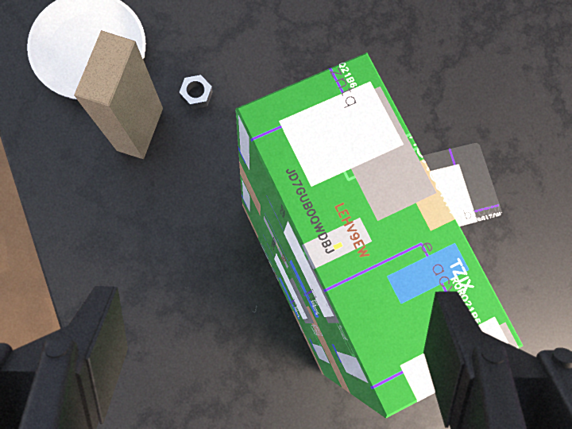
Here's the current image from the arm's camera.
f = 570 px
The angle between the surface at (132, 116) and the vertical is 0°.
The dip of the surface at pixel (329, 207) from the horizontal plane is 0°.
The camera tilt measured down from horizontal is 79°.
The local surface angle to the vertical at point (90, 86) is 90°.
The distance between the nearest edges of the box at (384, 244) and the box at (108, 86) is 74 millimeters.
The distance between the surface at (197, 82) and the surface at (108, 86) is 105 millimeters.
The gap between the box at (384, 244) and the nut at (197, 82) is 74 millimeters.
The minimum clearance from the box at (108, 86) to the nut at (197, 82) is 14 millimeters.
